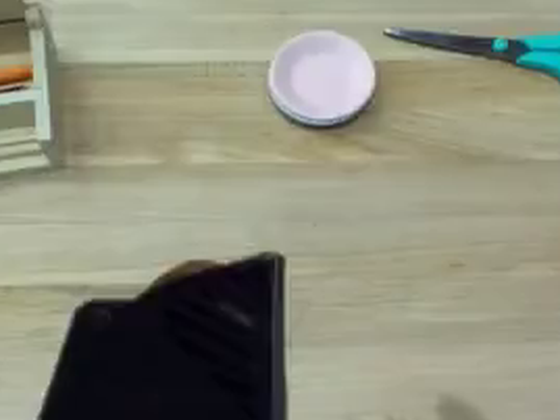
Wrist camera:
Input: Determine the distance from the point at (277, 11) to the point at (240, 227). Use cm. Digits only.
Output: 19.5
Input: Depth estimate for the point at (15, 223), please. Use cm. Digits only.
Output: 53.8
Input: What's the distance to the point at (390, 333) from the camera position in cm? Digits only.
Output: 50.4
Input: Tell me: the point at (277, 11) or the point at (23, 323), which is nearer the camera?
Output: point at (23, 323)
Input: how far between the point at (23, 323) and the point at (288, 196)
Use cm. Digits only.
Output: 20.0
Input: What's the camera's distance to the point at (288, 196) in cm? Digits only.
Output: 54.7
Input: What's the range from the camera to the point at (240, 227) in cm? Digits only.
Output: 53.6
